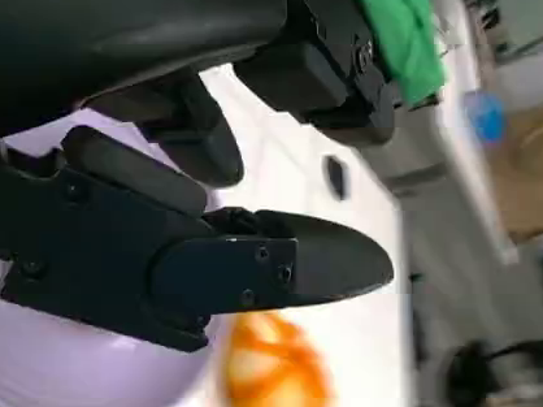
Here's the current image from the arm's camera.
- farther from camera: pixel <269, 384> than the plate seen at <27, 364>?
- yes
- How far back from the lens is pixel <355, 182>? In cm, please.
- approx. 67.3 centimeters
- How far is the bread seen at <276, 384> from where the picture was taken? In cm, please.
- approx. 34.9 centimeters
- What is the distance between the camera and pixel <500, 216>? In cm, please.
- approx. 119.5 centimeters
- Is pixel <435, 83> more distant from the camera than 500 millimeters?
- yes
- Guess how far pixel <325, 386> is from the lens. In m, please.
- approx. 0.376 meters
